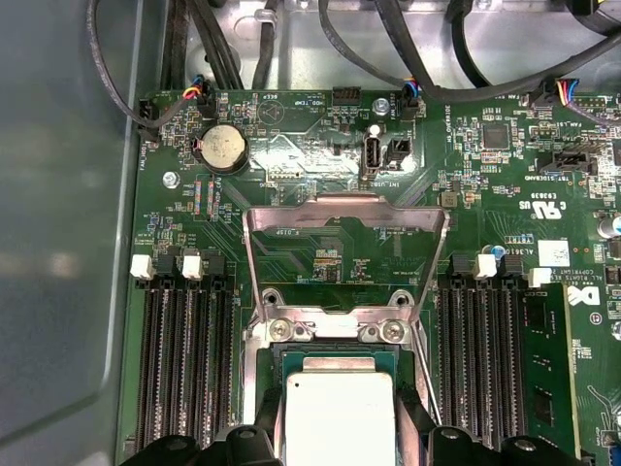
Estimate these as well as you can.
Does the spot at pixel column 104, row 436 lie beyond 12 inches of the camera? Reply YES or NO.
NO
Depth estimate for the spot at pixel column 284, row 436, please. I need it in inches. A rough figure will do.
In this image, the depth of the spot at pixel column 284, row 436 is roughly 6 inches.
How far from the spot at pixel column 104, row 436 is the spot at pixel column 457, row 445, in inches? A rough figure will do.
The spot at pixel column 457, row 445 and the spot at pixel column 104, row 436 sit about 5 inches from each other.
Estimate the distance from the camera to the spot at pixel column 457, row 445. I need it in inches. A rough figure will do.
The camera sees the spot at pixel column 457, row 445 at a depth of 4 inches.
